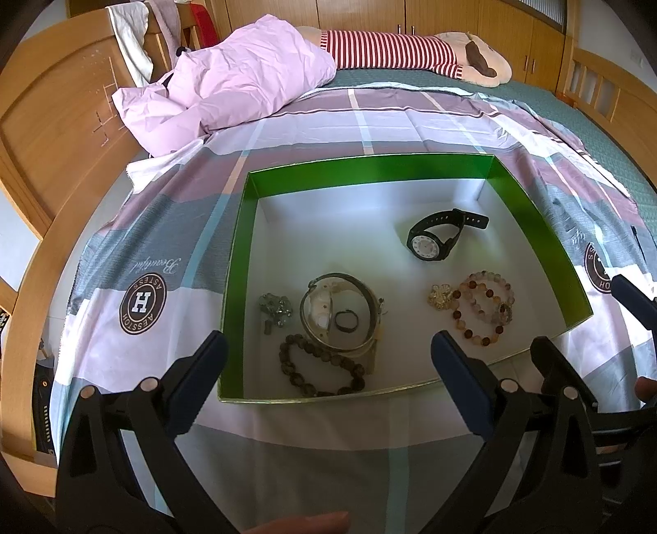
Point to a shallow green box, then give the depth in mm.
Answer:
[242, 229], 201 mm

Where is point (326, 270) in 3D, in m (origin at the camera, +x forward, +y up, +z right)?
(0.242, -0.009, -0.002)

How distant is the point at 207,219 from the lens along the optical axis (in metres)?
0.301

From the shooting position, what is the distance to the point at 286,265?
24.9cm

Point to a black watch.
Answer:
(439,240)

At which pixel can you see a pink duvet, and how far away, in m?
(230,82), 0.418 m

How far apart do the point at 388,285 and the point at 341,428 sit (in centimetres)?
13.2

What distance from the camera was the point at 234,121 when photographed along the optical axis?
42.8 centimetres

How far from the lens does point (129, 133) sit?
1.257 ft

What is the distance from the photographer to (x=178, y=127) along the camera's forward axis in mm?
353

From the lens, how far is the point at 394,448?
0.480 ft

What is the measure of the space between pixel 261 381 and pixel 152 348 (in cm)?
13.0

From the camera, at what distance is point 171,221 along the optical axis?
0.310 m

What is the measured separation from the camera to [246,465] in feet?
0.468

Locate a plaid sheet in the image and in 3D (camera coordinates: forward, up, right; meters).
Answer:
[328,123], at (0.435, 0.265, 0.001)

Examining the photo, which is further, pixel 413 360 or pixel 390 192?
pixel 390 192

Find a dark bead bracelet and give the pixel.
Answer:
(320, 369)

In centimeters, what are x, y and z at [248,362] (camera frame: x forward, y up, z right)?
(16.9, -7.5, -5.9)

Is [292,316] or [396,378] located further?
[292,316]

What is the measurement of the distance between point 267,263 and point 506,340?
0.245 meters

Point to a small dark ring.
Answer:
(346, 321)

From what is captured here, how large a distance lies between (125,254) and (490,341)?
439 mm

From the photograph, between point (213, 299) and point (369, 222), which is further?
point (369, 222)
